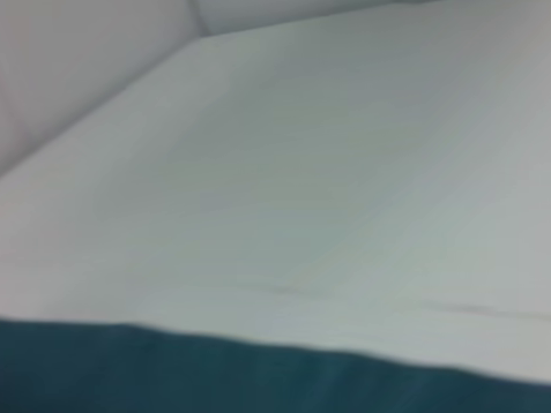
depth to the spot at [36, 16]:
0.987 meters.
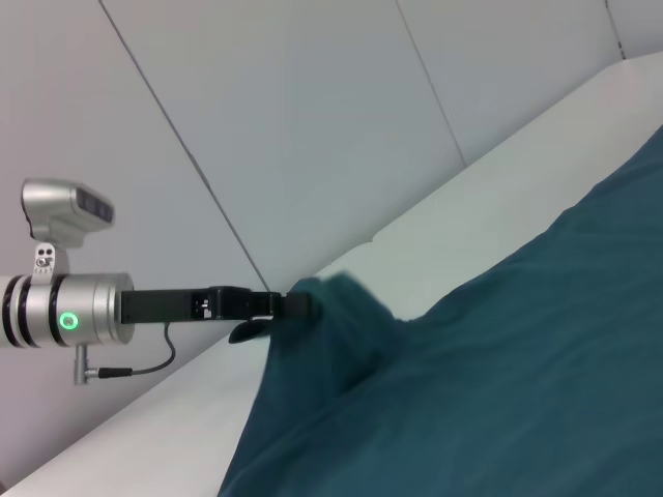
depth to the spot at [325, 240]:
0.918 meters.
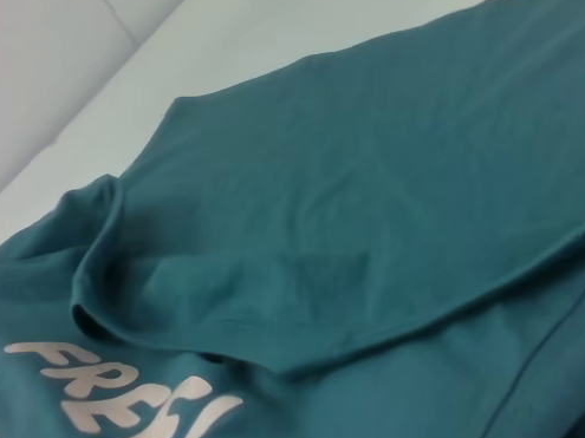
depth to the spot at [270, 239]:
0.441 meters.
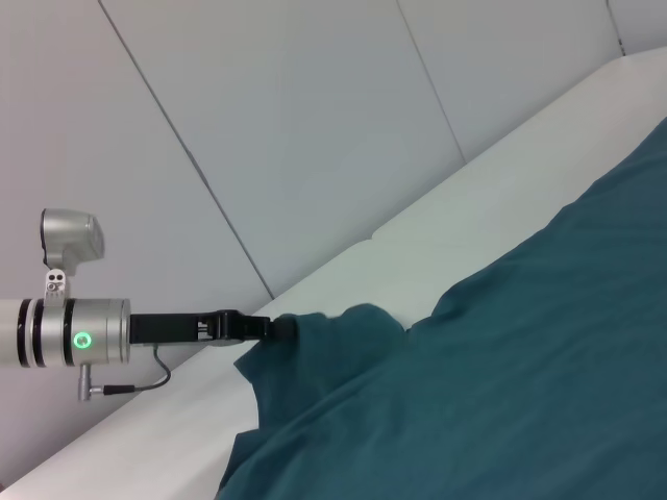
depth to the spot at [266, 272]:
0.888 meters.
